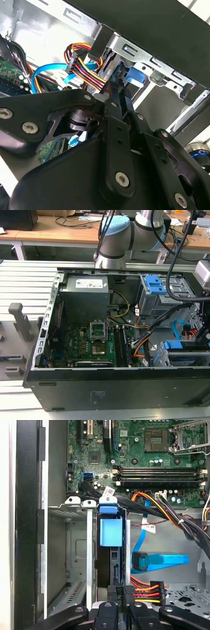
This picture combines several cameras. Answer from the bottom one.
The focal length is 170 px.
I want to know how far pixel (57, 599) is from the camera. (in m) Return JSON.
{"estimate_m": 0.234}
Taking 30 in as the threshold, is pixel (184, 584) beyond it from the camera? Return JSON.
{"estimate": false}
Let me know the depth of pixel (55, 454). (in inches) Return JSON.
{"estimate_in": 9.8}
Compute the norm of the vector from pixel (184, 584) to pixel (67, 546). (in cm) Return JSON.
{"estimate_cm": 22.7}
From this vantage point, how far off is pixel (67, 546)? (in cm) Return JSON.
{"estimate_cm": 32.2}
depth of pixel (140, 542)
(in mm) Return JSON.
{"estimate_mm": 251}
